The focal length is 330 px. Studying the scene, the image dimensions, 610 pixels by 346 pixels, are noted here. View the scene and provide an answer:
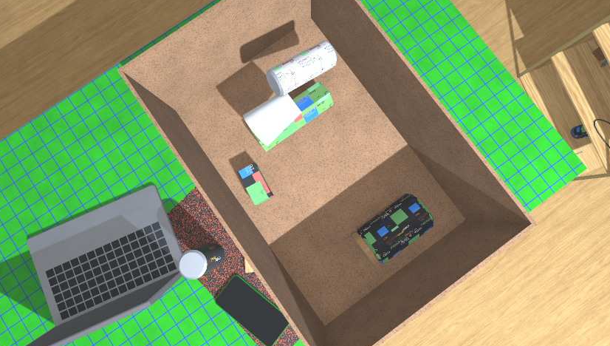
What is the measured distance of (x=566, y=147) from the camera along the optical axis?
2.424 feet

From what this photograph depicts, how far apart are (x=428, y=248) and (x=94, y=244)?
0.730m

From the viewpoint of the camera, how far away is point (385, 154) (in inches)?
29.20

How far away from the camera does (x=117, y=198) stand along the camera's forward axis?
74.4cm

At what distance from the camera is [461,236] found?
0.652 m

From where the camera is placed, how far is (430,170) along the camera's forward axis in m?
0.722

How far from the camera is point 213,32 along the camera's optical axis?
0.605 meters

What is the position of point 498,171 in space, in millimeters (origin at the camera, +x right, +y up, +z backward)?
(440, 5, -736)

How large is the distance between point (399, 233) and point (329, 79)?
0.383 metres

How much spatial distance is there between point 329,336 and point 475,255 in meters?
0.309

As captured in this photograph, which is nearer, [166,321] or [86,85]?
[166,321]

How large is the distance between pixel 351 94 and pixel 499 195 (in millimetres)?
379

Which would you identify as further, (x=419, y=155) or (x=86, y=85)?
(x=86, y=85)

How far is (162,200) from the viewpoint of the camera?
29.10 inches

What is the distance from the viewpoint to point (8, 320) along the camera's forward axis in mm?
718

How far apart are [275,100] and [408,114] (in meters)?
0.263

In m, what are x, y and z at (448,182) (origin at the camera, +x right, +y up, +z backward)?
(0.301, -0.020, -0.681)

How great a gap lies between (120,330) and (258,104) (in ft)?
1.898

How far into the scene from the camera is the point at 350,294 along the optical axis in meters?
0.708

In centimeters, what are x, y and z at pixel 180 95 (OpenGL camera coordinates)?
(-27.1, 17.1, -71.9)
